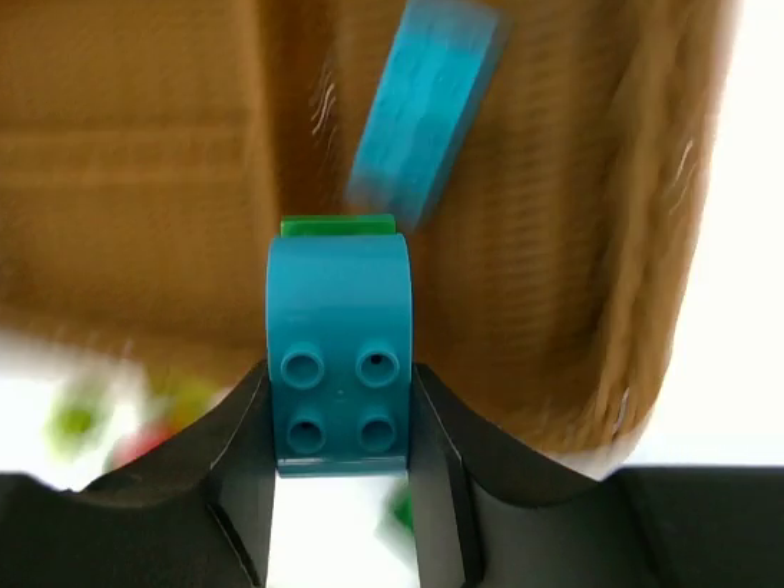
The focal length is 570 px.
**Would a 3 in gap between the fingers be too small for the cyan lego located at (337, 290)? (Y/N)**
N.

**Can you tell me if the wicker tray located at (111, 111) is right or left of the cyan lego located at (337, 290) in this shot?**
Left.

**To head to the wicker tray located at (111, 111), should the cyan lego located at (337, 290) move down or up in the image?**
Up.

